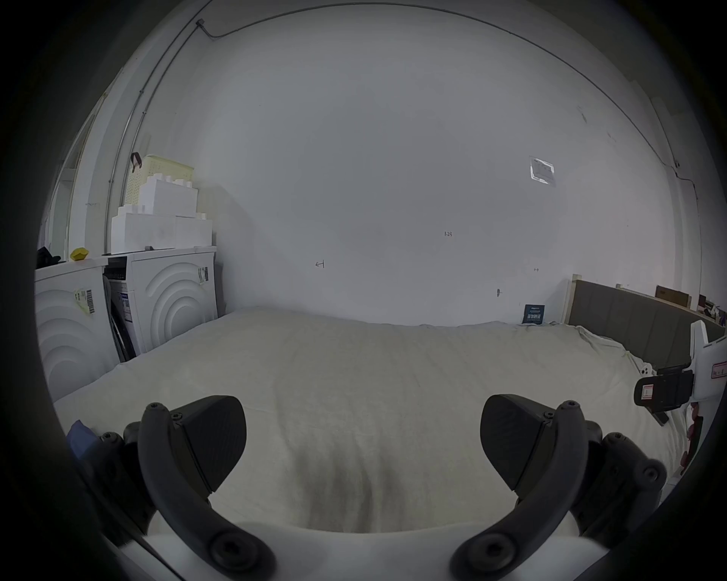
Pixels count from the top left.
**Question:** Report the depth value at the spot at column 443, row 253.
**Answer:** 102.8cm.

**Question:** Report the depth value at the spot at column 318, row 379.
**Answer:** 51.7cm.

**Question:** Report the depth value at the spot at column 393, row 301.
**Answer:** 107.8cm.

**Question:** Report the depth value at the spot at column 528, row 280.
**Answer:** 102.3cm.

**Question:** Report the depth value at the spot at column 476, row 410.
**Answer:** 40.2cm.

**Question:** Report the depth value at the spot at column 267, row 139.
**Answer:** 94.7cm.

